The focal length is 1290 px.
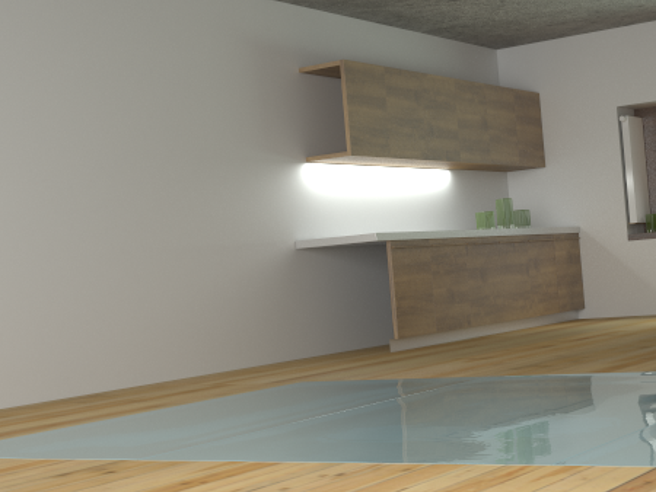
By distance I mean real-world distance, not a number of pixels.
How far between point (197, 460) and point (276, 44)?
207 inches

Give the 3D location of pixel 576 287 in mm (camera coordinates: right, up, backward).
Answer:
(2129, -356, -11009)

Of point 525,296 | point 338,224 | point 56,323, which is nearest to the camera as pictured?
point 56,323

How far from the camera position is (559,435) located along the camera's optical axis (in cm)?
383

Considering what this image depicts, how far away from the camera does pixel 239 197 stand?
834 centimetres

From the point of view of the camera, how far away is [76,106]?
722cm

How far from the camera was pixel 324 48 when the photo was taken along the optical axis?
9.28 metres

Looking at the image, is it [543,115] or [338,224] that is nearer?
[338,224]

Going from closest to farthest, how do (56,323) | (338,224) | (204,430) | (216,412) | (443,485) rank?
(443,485), (204,430), (216,412), (56,323), (338,224)

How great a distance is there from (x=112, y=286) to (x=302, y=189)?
6.54ft

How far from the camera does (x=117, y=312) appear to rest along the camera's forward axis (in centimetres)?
734

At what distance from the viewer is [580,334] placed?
8903mm

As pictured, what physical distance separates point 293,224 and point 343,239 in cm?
41

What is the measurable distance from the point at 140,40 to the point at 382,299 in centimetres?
296

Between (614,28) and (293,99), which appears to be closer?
(293,99)

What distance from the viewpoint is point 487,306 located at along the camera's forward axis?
966cm

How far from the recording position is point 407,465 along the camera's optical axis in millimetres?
3507

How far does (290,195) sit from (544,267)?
8.87 ft

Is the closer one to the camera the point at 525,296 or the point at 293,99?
the point at 293,99

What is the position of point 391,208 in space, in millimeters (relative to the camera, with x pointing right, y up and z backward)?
(485, 284, -9859)

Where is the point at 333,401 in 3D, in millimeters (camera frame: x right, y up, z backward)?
(22, -664, -5522)

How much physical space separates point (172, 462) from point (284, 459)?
1.26ft

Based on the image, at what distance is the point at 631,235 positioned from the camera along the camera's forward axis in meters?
10.9
